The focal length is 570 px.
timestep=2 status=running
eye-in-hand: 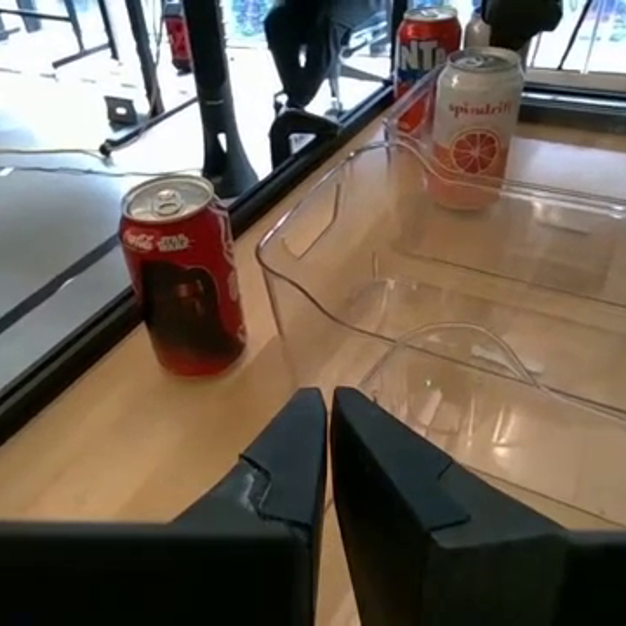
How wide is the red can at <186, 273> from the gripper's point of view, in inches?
2.5
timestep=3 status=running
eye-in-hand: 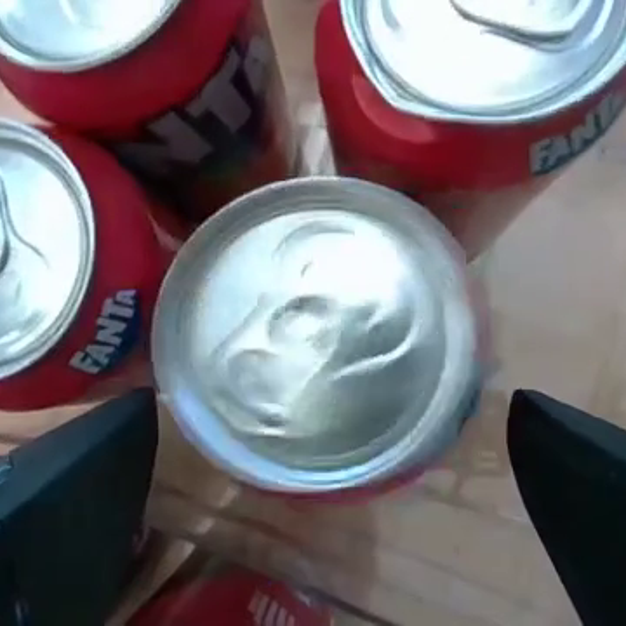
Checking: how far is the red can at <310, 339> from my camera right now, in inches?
3.7
